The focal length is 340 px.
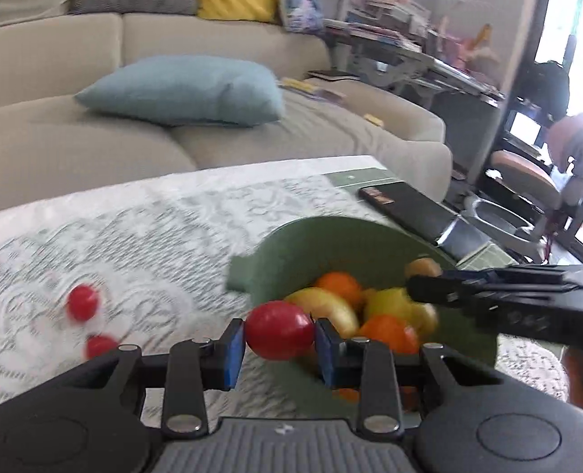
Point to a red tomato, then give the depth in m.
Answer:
(279, 330), 0.138 m

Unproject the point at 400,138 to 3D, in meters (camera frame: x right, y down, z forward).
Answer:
(0.381, -0.344, 1.096)

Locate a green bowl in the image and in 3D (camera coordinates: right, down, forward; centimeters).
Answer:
(327, 234), at (3.2, -0.2, 29.9)

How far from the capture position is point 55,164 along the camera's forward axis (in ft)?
1.441

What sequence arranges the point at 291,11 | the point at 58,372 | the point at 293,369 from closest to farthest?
the point at 293,369
the point at 58,372
the point at 291,11

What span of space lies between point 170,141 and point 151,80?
0.146 meters

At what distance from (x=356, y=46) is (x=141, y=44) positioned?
1084mm

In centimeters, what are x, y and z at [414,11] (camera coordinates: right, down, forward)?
(76.7, -140.0, 163.4)

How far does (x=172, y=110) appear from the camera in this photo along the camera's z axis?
630 millimetres

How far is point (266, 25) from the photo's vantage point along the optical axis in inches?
48.41

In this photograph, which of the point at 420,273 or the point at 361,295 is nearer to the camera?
the point at 420,273

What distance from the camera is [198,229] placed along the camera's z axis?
38.0 cm

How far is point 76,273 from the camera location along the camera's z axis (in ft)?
0.917

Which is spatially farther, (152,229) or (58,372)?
(152,229)

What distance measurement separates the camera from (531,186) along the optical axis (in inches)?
49.71

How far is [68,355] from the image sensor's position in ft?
0.684

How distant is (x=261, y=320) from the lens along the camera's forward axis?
141 mm

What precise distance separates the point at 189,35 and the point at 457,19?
1.966 m

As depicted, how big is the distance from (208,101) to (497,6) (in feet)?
7.645
